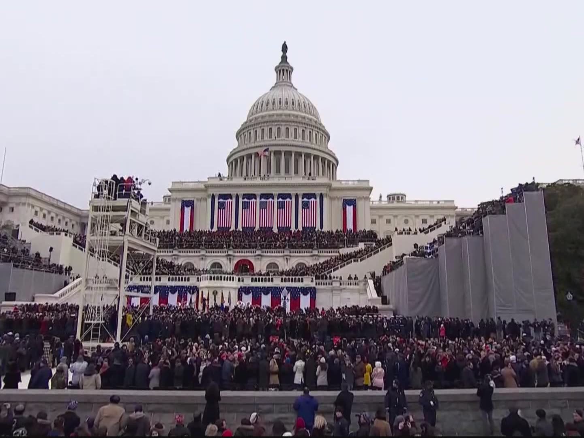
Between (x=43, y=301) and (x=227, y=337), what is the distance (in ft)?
66.3

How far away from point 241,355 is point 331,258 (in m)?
36.9

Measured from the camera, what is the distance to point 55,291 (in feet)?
121

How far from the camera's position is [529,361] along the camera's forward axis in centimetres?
1222

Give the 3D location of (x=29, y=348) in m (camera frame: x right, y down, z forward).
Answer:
(-9.04, 4.47, 15.31)

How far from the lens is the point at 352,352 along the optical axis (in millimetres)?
13899

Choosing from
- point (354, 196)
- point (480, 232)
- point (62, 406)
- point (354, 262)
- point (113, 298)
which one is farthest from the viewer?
point (354, 196)

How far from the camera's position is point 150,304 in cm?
2368

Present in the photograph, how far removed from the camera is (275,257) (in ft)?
161

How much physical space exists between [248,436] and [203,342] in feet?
34.4

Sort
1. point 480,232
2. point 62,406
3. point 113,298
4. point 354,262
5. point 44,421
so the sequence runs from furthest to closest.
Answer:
1. point 354,262
2. point 113,298
3. point 480,232
4. point 62,406
5. point 44,421

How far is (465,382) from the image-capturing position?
1086cm

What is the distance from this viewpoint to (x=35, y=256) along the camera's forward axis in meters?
40.9

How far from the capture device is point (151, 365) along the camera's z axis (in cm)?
1147

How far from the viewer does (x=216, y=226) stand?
6886cm

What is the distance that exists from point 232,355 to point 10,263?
27.3 metres

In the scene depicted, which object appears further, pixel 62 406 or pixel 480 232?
pixel 480 232

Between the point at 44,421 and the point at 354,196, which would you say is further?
the point at 354,196

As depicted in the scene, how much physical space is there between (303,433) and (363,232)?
52.1 m

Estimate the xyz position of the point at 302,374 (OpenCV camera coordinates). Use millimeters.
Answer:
(271, 4093, 11664)

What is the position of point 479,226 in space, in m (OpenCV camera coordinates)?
(10.68, 0.45, 25.26)

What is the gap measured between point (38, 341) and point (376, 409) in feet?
39.6
